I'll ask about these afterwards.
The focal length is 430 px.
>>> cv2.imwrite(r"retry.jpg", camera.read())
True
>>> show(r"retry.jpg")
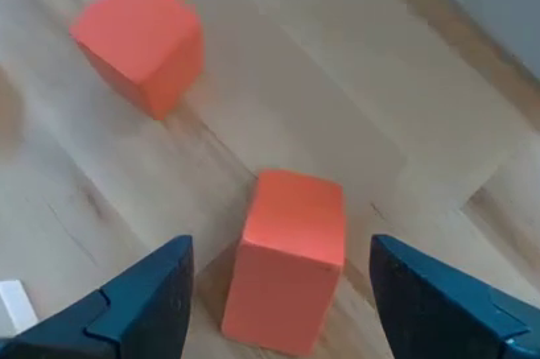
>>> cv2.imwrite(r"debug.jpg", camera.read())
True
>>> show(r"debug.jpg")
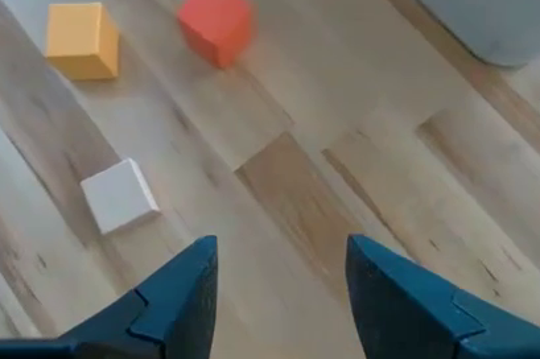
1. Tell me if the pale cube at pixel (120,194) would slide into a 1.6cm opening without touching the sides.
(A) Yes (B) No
(B)
